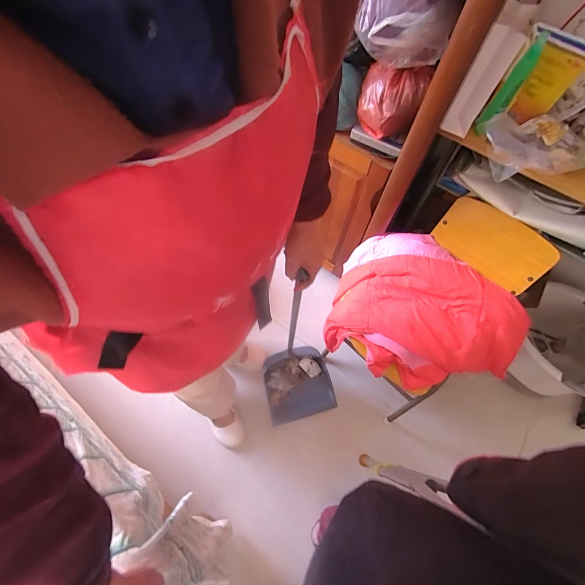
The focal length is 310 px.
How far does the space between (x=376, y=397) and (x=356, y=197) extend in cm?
74.3

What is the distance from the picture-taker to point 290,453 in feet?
3.788

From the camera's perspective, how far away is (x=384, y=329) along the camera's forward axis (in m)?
0.939

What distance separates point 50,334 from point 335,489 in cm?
103.6

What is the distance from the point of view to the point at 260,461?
3.715 feet

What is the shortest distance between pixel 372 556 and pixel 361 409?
91.4cm

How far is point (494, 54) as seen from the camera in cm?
60.8

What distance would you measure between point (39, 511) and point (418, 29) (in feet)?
3.137

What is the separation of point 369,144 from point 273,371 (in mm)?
767

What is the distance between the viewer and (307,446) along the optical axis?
1163 mm

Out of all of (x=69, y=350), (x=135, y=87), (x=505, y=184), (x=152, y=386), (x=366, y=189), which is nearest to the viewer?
(x=135, y=87)

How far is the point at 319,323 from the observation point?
1297 millimetres

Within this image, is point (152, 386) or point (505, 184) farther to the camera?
point (505, 184)

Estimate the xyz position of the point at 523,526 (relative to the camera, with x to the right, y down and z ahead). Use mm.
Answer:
(192, 195, 257)

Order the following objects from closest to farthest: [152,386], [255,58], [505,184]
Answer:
[255,58] → [152,386] → [505,184]

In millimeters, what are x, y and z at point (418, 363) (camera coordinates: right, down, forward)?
(372, 210, 911)

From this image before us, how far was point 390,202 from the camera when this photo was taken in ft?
3.068

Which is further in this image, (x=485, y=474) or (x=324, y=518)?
(x=324, y=518)

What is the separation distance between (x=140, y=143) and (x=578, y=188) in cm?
93.8

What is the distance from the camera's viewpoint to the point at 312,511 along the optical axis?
1.024 m

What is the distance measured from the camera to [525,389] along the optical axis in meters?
1.245

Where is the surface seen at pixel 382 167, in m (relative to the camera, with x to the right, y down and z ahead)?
(0.254, -0.354, 0.875)

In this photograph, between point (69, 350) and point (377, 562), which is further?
point (69, 350)
